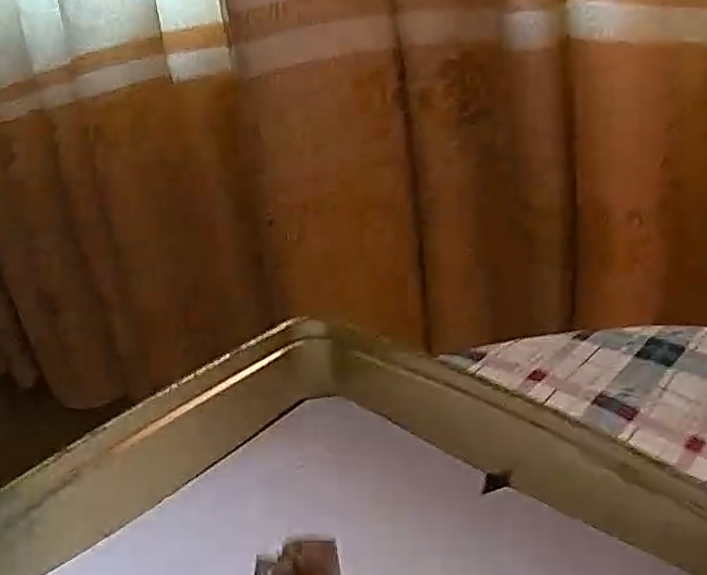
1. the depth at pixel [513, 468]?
About 22.8 centimeters.
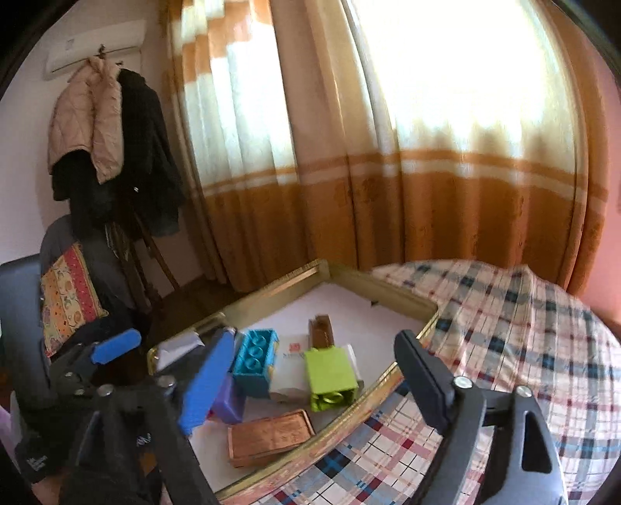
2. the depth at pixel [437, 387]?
About 6.7 centimeters.
